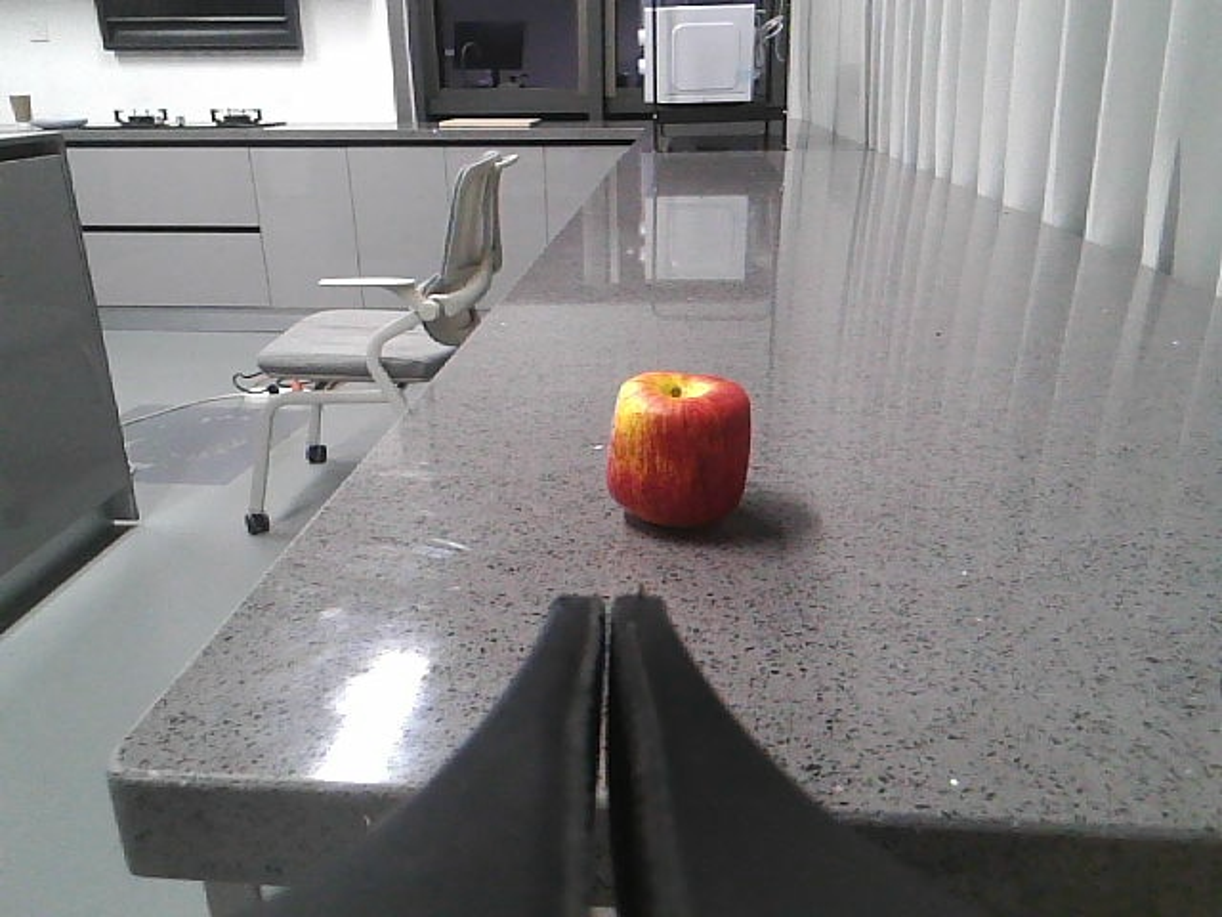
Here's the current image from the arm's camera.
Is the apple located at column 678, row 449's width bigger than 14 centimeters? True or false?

false

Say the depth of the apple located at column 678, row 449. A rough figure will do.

42 centimeters

